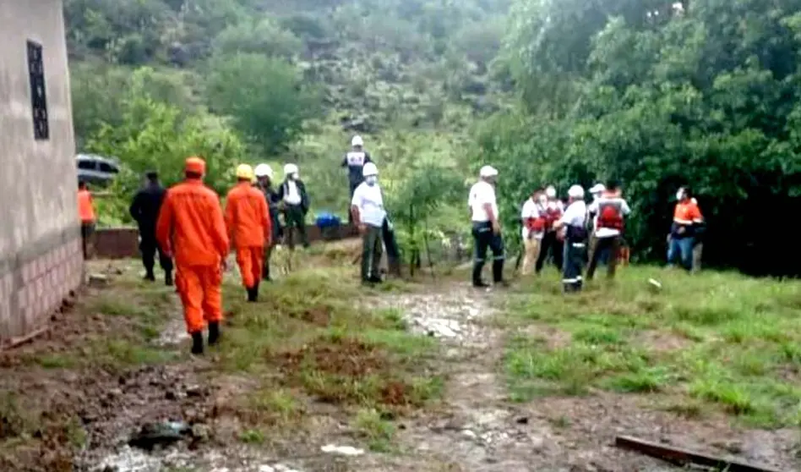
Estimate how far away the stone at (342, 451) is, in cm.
672.7
